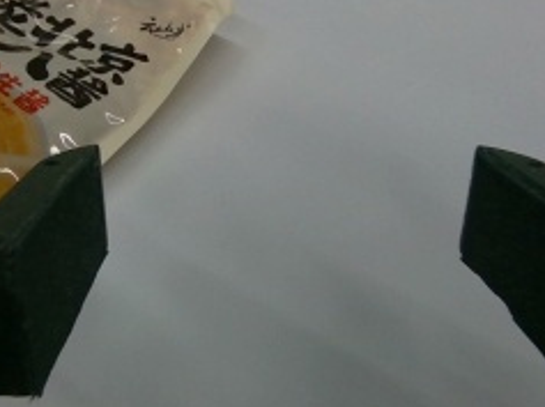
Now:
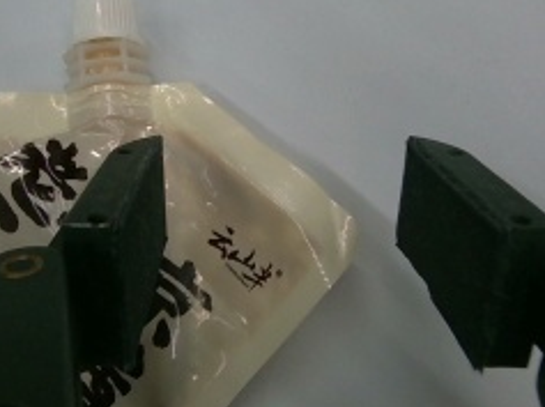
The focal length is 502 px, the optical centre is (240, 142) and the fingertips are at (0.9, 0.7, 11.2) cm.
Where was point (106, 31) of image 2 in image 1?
out of view
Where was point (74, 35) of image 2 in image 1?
out of view
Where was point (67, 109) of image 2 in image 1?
out of view
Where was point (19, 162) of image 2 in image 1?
out of view
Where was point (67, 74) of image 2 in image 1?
out of view
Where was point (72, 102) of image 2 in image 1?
out of view
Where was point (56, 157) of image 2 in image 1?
[24, 1]
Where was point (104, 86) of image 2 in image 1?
out of view
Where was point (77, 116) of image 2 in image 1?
out of view
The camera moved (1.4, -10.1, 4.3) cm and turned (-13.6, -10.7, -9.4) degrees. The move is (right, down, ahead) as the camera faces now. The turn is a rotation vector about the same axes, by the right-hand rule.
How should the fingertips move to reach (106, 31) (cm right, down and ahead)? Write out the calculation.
Match in image 1: out of view, so can't triangulate
Depth by eye ≈ 12.7 cm
Right of the camera = (x - centre x) · depth / focal length = (106 - 240) · 12.7 / 502 = -3.4 cm
Down from the camera = (y - centre y) · depth / focal length = (31 - 142) · 12.7 / 502 = -2.8 cm
From the fingertips = (right, down, depth) - fingertips = (-3.4, -2.8, 12.7) - (0.9, 0.7, 11.2) = (-4.3, -3.5, 1.5) cm
Would the fingertips close on that exact spot? no
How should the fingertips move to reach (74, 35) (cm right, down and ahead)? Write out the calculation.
Match in image 1: out of view, so can't triangulate
Depth by eye ≈ 13.1 cm
Right of the camera = (x - centre x) · depth / focal length = (74 - 240) · 13.1 / 502 = -4.3 cm
Down from the camera = (y - centre y) · depth / focal length = (35 - 142) · 13.1 / 502 = -2.8 cm
From the fingertips = (right, down, depth) - fingertips = (-4.3, -2.8, 13.1) - (0.9, 0.7, 11.2) = (-5.2, -3.5, 1.9) cm
Would the fingertips close on that exact spot? no
